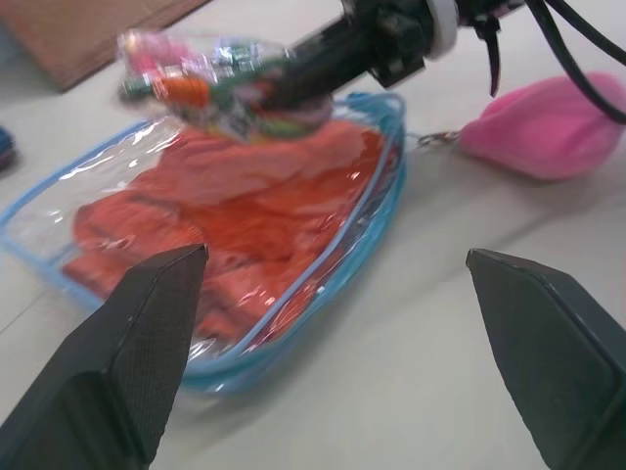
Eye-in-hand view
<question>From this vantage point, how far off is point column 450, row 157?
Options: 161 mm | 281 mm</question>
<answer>281 mm</answer>
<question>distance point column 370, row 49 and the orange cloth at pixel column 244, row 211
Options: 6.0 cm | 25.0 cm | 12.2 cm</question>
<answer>12.2 cm</answer>
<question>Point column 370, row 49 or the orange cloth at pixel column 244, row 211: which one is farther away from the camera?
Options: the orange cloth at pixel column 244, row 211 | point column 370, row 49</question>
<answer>the orange cloth at pixel column 244, row 211</answer>
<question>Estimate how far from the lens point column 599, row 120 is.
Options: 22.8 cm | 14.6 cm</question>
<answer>22.8 cm</answer>
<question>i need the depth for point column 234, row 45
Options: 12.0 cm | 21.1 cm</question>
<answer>21.1 cm</answer>
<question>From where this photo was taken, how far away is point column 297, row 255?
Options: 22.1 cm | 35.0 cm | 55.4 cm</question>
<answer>22.1 cm</answer>
